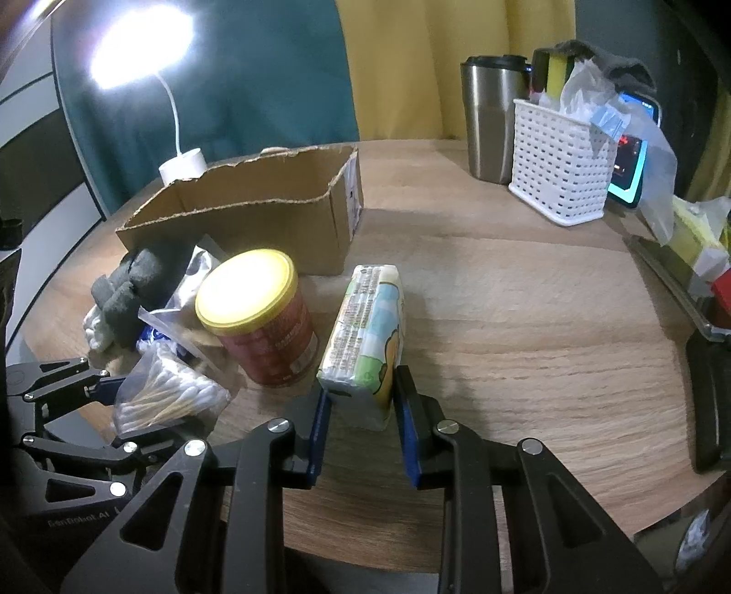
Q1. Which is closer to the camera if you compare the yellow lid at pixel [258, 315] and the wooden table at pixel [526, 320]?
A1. Looks like the yellow lid.

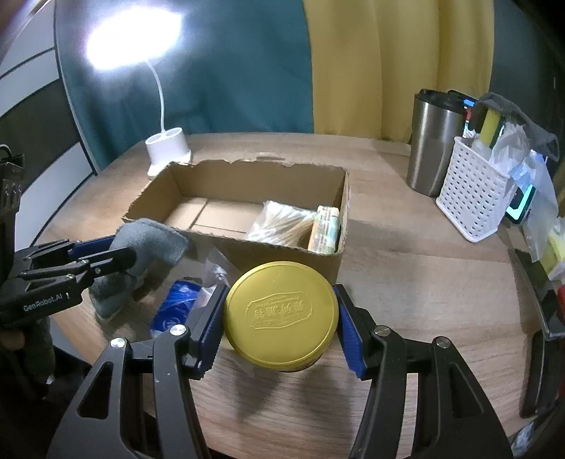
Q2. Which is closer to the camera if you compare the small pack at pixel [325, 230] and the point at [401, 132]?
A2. Looks like the small pack at pixel [325, 230].

